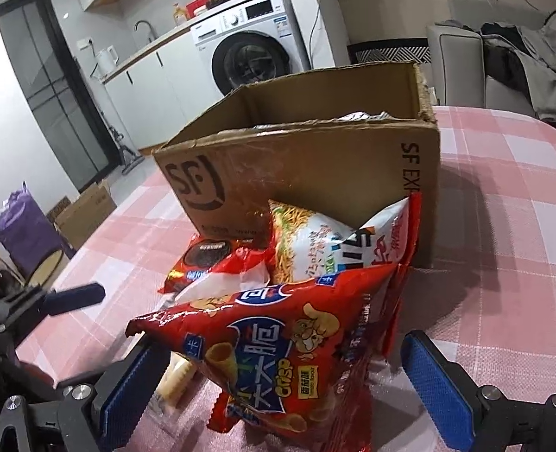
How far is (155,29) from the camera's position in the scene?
2.449 m

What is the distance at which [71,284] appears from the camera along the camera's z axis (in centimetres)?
34.2

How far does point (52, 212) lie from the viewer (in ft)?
4.581

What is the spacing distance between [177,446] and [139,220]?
1.139 feet

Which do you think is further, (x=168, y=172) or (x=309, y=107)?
(x=309, y=107)

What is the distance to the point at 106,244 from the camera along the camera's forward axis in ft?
1.296

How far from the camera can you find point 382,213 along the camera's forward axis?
15.5 centimetres

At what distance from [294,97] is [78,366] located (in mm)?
395

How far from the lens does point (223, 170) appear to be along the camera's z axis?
0.698 ft

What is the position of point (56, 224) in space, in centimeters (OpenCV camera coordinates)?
(-126.9, -4.6, 126.7)

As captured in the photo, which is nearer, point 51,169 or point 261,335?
point 261,335

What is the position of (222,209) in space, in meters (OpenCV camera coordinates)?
(-0.048, -0.015, 0.246)

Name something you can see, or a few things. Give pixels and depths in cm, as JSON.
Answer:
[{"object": "red crisp bag", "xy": [285, 359], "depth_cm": 9.7}]

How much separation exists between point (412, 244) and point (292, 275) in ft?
0.238

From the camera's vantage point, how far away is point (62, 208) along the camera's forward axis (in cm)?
149.9

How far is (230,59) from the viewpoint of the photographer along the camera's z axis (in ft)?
6.402
